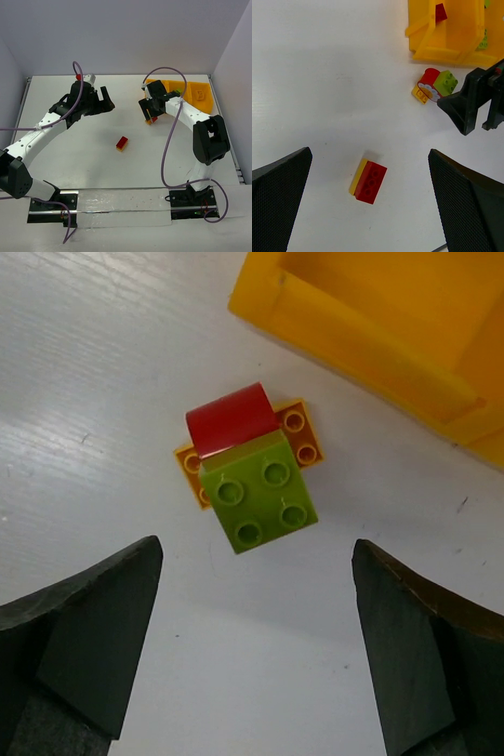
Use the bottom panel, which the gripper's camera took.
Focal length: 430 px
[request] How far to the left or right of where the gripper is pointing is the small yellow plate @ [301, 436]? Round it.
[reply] 2 centimeters right
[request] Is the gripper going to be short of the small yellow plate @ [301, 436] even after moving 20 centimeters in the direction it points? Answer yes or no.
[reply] no
